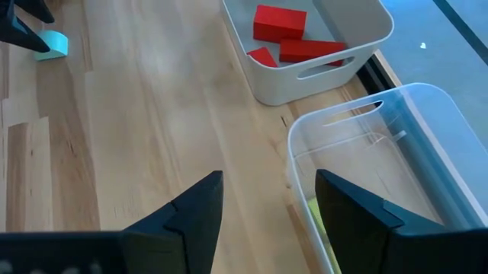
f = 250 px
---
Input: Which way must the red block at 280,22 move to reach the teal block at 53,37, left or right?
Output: Left.
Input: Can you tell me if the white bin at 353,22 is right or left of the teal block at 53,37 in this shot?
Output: Right.
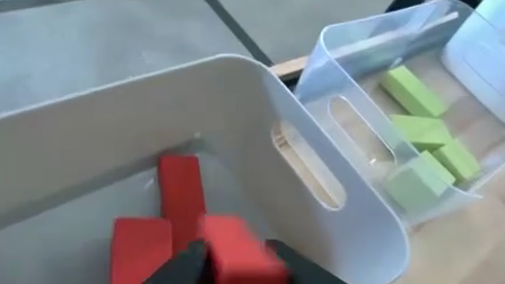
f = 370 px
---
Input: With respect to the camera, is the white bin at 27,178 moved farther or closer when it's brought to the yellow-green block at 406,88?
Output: Farther.
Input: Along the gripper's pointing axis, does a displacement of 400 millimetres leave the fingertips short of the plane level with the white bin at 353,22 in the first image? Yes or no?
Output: No.
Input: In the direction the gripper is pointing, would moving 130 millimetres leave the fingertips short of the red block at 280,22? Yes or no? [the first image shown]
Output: Yes.
